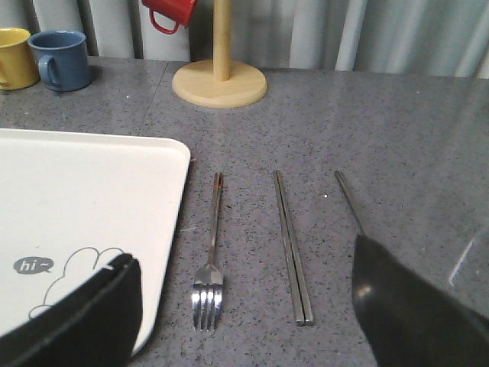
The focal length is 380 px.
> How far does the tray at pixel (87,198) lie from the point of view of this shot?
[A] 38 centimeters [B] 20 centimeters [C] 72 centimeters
[A]
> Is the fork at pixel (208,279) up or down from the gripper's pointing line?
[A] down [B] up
[A]
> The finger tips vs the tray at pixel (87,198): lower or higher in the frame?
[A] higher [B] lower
[B]
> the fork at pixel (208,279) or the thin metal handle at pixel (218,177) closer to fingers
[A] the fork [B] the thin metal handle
[A]
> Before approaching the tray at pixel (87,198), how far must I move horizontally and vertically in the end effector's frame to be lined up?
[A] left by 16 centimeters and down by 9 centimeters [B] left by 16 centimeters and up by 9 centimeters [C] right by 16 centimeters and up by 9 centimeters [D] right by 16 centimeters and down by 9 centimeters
[A]
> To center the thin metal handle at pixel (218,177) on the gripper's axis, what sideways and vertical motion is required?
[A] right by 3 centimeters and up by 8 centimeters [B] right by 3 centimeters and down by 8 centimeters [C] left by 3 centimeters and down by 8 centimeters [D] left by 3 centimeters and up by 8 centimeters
[C]
